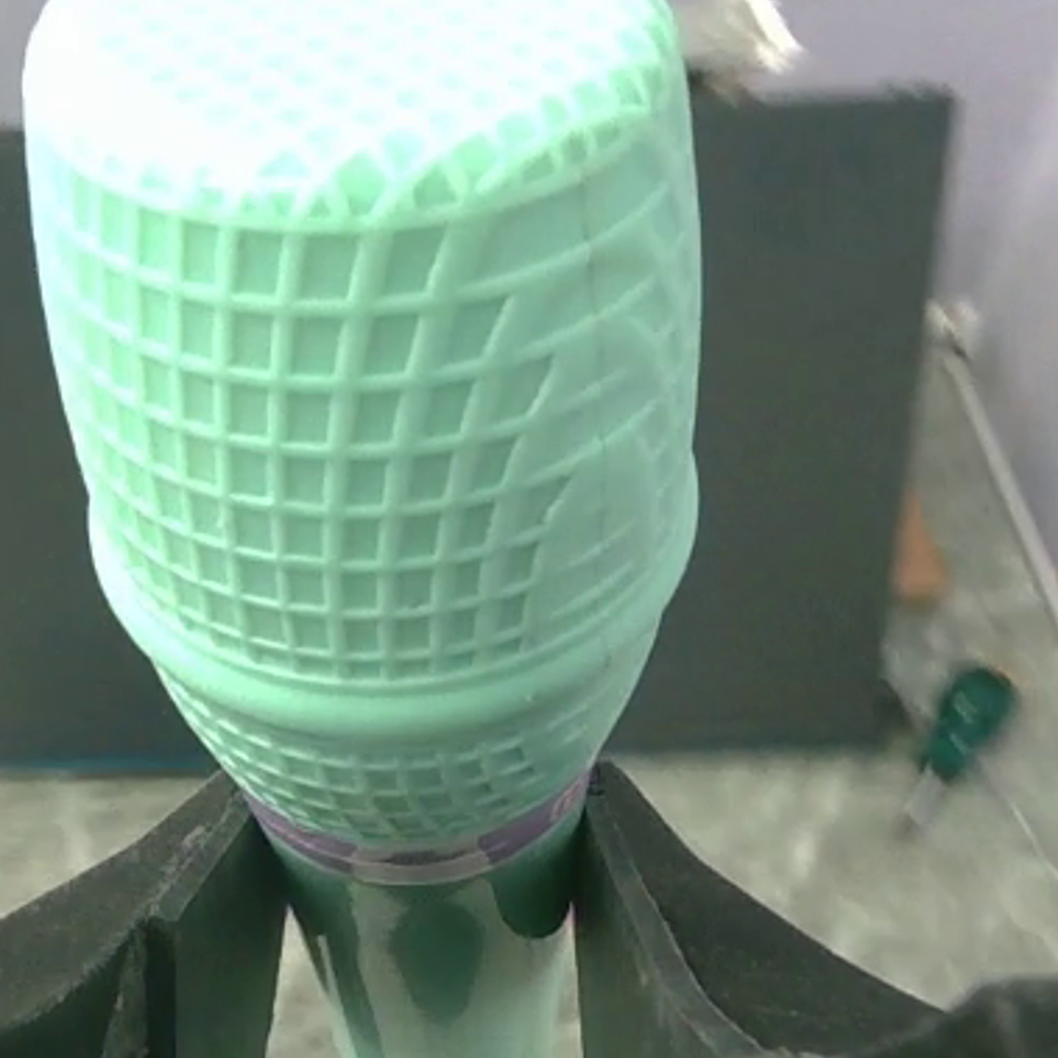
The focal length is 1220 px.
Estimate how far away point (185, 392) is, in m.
0.070
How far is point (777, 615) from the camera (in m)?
0.538
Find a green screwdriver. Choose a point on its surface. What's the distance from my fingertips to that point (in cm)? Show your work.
Where the fingertips would meet: at (427, 780), depth ≈ 14.9 cm
Green screwdriver: at (981, 696), depth ≈ 57.5 cm
Ahead = object depth − fingertip depth = 57.5 − 14.9 = 42.6 cm
Right of the fingertips ≈ 24.7 cm
Down from the fingertips ≈ 1.4 cm
Total distance = √(ahead² + right² + down²) = √(42.6² + 24.7² + 1.4²) = 49.3 cm
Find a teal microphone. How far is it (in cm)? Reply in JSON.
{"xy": [367, 199], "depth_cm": 6.2}
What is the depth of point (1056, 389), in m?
0.669
